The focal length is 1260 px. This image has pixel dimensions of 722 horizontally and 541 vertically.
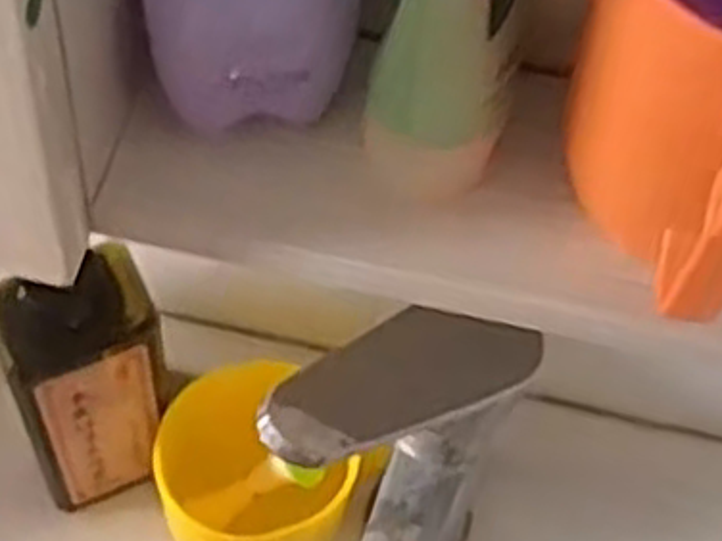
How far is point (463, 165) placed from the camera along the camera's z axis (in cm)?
38.3

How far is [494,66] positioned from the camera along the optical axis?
34.2cm

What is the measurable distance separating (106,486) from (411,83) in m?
0.305

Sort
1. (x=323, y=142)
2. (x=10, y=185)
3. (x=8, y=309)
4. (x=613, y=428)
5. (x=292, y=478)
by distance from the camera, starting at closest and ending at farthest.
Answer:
(x=10, y=185) → (x=323, y=142) → (x=8, y=309) → (x=292, y=478) → (x=613, y=428)

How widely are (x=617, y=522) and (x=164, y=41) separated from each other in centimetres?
38.3

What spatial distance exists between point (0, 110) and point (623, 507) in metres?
0.417

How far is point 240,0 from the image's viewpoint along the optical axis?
33.7 centimetres

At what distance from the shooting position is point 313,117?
0.382 m

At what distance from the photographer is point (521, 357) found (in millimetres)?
430

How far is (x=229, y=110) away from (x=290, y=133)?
25 mm

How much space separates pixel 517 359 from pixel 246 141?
121 mm

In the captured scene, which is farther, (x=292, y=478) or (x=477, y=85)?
(x=292, y=478)

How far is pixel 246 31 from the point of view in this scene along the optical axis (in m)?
0.342

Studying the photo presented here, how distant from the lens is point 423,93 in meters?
0.342

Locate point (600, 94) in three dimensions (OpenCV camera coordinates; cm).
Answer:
(6.2, -4.6, 33.1)

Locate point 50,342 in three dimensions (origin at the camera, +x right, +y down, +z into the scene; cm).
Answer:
(-11.6, 2.7, 46.4)

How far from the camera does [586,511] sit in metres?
0.629

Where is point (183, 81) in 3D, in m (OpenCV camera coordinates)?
(-0.051, -0.055, 0.360)

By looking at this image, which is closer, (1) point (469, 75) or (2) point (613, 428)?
(1) point (469, 75)

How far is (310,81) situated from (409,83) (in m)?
0.039

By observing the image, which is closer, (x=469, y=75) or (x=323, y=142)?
(x=469, y=75)

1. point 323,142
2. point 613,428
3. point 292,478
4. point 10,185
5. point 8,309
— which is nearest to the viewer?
point 10,185

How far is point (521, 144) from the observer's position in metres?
0.378
